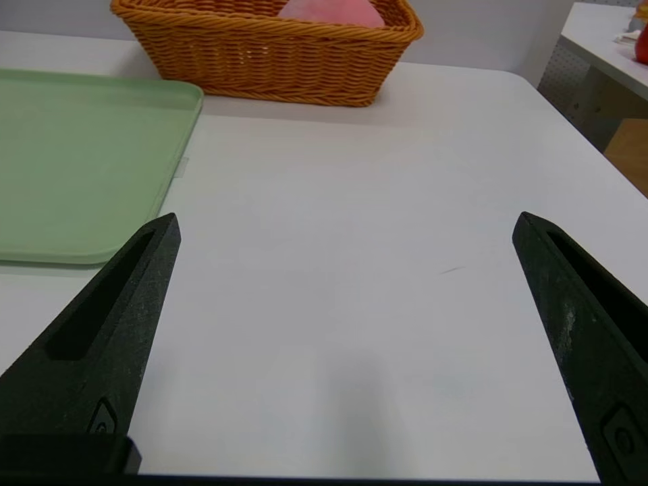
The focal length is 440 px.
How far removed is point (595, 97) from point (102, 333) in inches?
39.95

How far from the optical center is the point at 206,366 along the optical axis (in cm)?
21.5

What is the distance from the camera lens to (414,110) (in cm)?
47.4

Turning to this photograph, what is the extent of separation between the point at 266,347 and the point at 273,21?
0.969ft

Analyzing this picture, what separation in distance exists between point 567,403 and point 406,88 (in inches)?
15.71

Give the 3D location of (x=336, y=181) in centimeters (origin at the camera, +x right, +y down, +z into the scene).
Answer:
(0.9, -4.9, 35.3)

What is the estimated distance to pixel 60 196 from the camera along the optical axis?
29.9cm

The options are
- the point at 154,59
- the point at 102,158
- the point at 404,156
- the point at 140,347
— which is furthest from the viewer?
the point at 154,59

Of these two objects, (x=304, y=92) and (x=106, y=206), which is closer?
(x=106, y=206)

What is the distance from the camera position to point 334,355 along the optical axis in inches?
8.96

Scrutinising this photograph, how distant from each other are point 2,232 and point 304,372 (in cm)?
21.2

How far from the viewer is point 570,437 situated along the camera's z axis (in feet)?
0.68

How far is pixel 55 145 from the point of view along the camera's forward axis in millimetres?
348

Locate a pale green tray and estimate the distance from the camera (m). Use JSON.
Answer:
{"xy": [6, 154], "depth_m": 0.331}

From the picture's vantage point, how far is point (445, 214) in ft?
1.09

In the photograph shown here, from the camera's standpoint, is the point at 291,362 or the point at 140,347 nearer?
the point at 140,347

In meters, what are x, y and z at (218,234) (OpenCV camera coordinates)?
(-0.071, -0.006, 0.290)

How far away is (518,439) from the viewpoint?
0.20 meters
